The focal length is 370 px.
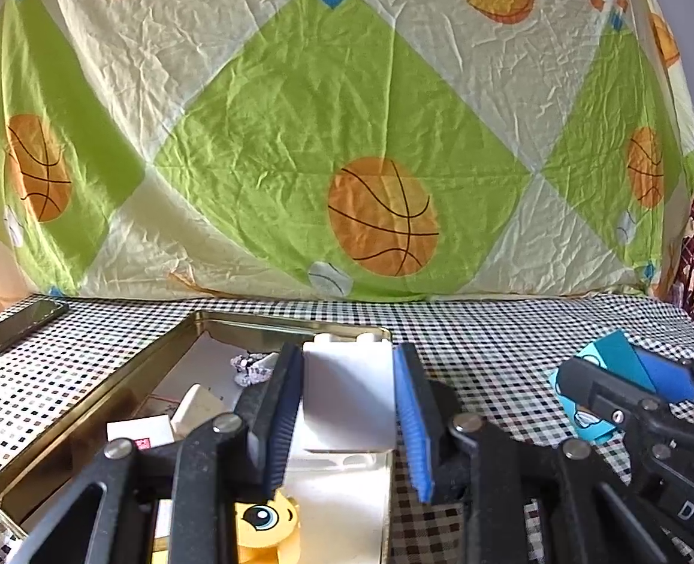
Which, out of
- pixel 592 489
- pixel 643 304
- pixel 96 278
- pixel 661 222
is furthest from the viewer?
pixel 661 222

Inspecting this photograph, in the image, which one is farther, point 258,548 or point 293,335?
point 293,335

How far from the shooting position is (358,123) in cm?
43.2

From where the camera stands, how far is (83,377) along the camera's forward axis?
0.283 meters

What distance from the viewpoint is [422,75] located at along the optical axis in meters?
0.425

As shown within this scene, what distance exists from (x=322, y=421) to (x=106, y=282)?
0.469 meters

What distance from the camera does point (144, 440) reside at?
0.168 meters

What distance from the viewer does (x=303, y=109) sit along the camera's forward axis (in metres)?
0.415

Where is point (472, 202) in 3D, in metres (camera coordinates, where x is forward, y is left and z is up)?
(0.487, -0.177, 0.111)

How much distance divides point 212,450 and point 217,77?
45.0cm

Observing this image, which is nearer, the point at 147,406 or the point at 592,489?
the point at 592,489

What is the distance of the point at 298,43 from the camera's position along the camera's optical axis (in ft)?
1.274

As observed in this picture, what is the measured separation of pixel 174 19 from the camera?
1.140ft

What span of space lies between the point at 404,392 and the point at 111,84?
51.4 cm

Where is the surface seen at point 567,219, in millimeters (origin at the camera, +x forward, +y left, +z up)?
(518, -363, 98)

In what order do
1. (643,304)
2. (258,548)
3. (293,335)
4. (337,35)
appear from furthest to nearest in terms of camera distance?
(643,304), (337,35), (293,335), (258,548)

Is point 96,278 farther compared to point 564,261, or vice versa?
point 564,261

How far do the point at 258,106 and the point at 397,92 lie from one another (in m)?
0.181

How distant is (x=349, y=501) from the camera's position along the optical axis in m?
0.191

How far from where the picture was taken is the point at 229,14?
360 mm

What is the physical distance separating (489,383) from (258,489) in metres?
0.318

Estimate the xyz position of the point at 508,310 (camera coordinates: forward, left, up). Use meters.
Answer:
(0.519, -0.245, -0.046)

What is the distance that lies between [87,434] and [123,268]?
12.79 inches
